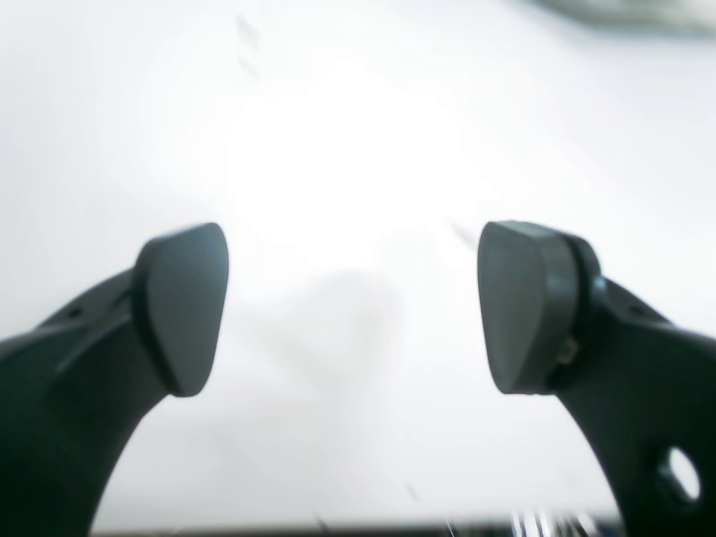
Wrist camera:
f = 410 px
Q1. How far does the spot at pixel (351, 136) lie from the point of view of this shot? Roughly is fine. Tell me briefly.
A1. Looks like 17 cm.

Q2. Depth-wise, the spot at pixel (156, 71) or the spot at pixel (220, 418): which comes first? Tell me briefly.
A2. The spot at pixel (220, 418), by the look of it.

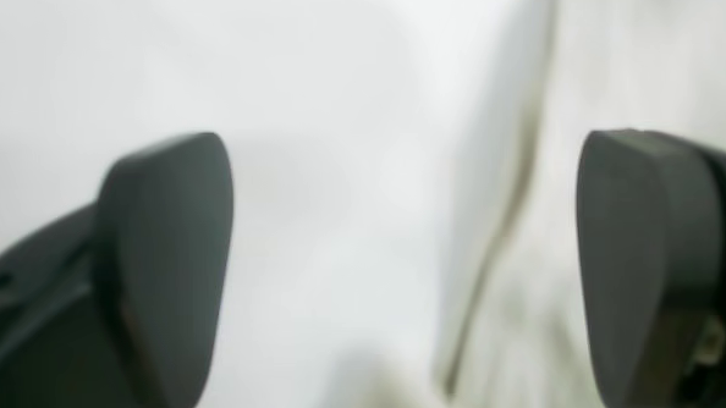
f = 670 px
Q3. How far does the spot at pixel (331, 83) lie from the point of view of this shot? Roughly is fine. Tell me briefly.
A3. Looks like 19 cm.

Q4. Depth-wise, the spot at pixel (45, 125) or the spot at pixel (458, 192): which comes first? Tell me briefly.
A4. The spot at pixel (458, 192), by the look of it.

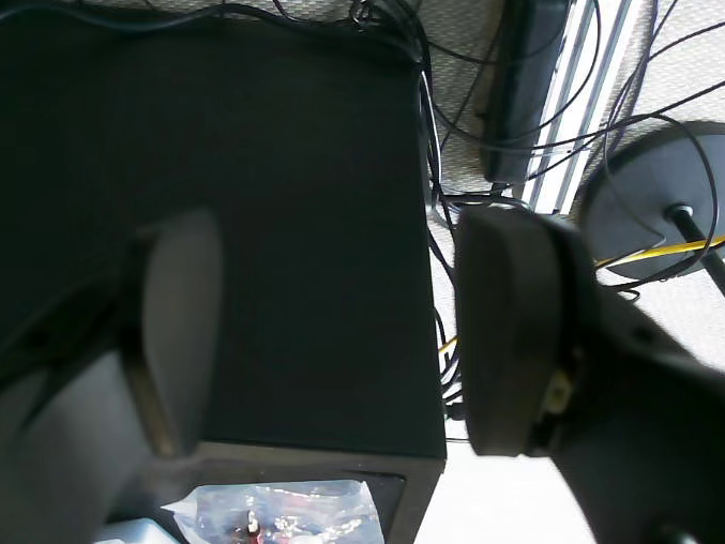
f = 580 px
Q5. How far does the spot at pixel (689, 246) lie from the point of view of this shot? Roughly is fine. Tell me briefly.
A5. Looks like 71 cm.

Q6. Depth-wise, the spot at pixel (27, 110) or the spot at pixel (622, 89): which comes first? Tell me briefly.
A6. The spot at pixel (27, 110), by the look of it.

